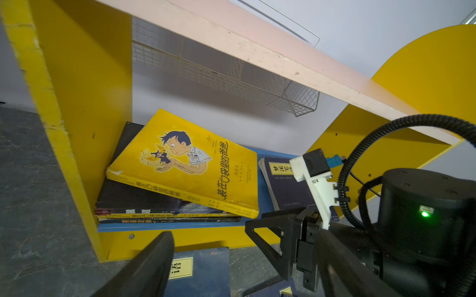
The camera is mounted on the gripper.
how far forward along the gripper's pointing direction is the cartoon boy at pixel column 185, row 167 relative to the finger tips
0.158 m
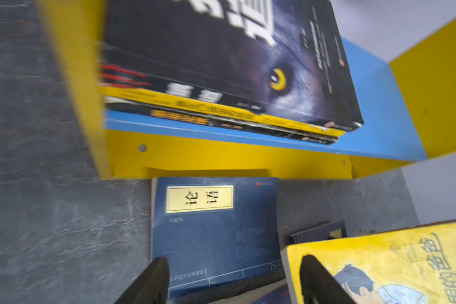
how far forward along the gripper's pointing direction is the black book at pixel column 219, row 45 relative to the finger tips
0.078 m
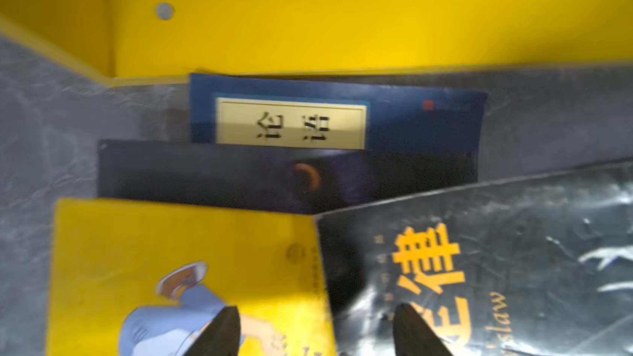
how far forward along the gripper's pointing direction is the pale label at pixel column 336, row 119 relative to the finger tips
0.091 m
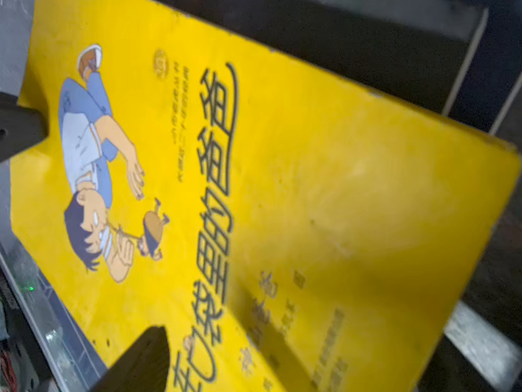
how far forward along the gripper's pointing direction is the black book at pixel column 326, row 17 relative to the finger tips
0.041 m
